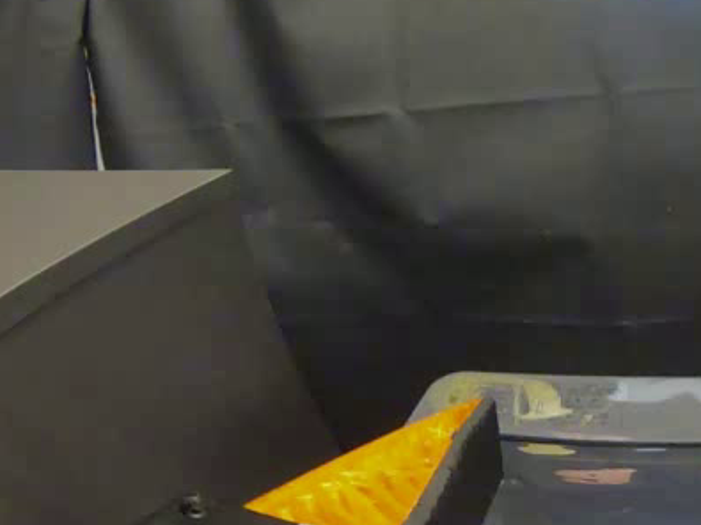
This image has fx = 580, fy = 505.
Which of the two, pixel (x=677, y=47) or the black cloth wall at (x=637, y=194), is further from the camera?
black cloth wall at (x=637, y=194)
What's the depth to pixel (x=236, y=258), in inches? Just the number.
13.7
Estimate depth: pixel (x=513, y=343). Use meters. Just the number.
0.915
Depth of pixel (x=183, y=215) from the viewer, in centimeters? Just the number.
30.9
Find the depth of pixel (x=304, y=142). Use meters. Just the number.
0.927
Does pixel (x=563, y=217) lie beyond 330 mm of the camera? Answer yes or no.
yes
